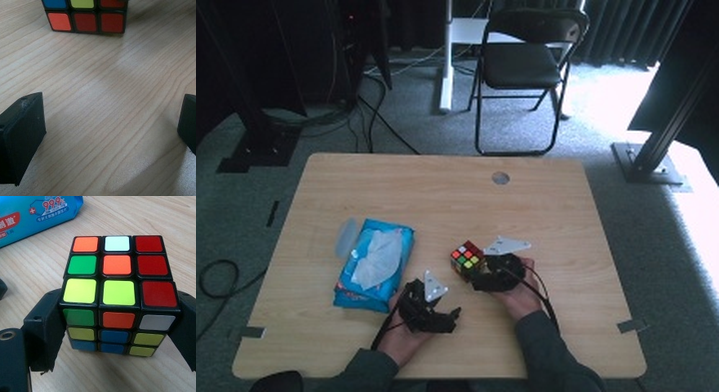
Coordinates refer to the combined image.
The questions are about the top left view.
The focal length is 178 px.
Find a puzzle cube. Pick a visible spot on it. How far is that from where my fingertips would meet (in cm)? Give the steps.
Where the fingertips would meet: pixel (110, 110), depth ≈ 11.4 cm
Puzzle cube: pixel (85, 15), depth ≈ 11.9 cm
Ahead = object depth - fingertip depth = 11.9 - 11.4 = 0.5 cm
Right of the fingertips ≈ -1.6 cm
Down from the fingertips ≈ -6.4 cm
Distance = √(ahead² + right² + down²) = √(0.5² + (-1.6)² + (-6.4)²) = 6.6 cm
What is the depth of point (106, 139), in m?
0.099
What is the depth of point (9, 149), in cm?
5.9
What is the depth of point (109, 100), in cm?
11.0
